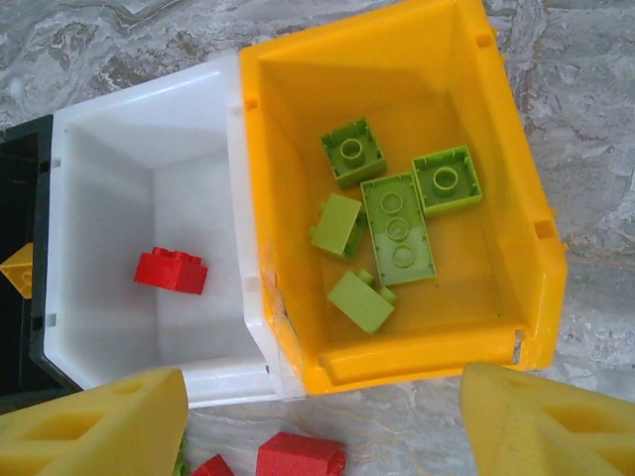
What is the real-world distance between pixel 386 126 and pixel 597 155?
12.3cm

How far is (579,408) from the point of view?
0.230ft

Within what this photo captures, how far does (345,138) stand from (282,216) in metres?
0.079

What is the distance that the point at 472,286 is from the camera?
22.0 centimetres

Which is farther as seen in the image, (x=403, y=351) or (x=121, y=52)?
(x=121, y=52)

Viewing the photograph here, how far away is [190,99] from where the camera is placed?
22.1cm

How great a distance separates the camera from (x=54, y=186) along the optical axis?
0.216 metres

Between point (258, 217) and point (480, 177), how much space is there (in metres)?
0.120

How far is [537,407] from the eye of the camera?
0.068 metres

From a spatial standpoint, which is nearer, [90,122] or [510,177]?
[510,177]

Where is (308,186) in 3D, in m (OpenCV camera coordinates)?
(-0.007, -0.034, 0.253)

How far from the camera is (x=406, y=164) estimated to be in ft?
0.800

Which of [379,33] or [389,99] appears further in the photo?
[389,99]

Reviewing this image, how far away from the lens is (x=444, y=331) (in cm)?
18.6

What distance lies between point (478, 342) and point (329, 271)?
96 mm

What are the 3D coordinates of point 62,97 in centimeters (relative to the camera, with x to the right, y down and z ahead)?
(-22.8, -12.5, 34.1)

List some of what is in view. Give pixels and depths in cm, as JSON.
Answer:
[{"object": "yellow bin", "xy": [516, 198], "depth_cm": 15.7}]

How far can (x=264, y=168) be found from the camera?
0.601 feet
